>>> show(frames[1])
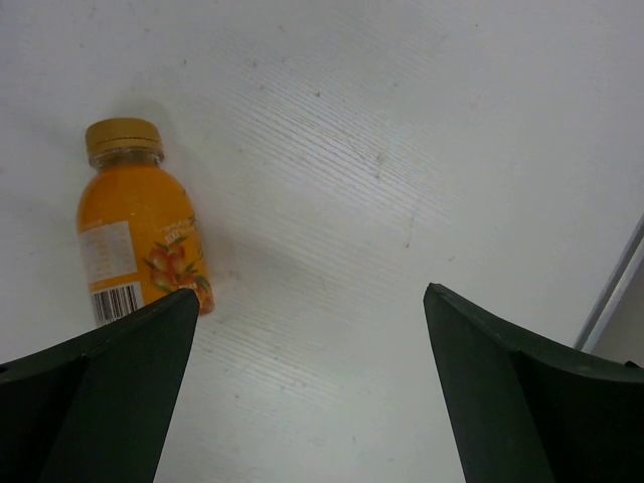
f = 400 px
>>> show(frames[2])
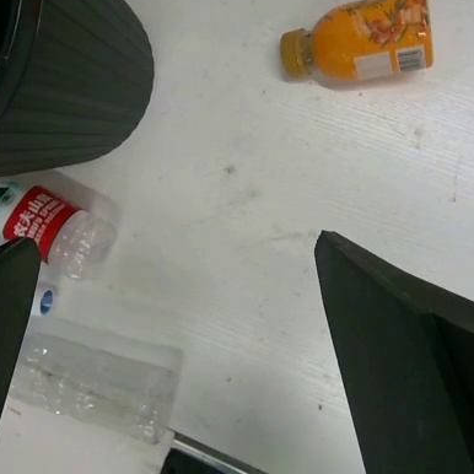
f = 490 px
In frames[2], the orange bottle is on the right.
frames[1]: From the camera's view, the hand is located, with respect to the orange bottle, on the right.
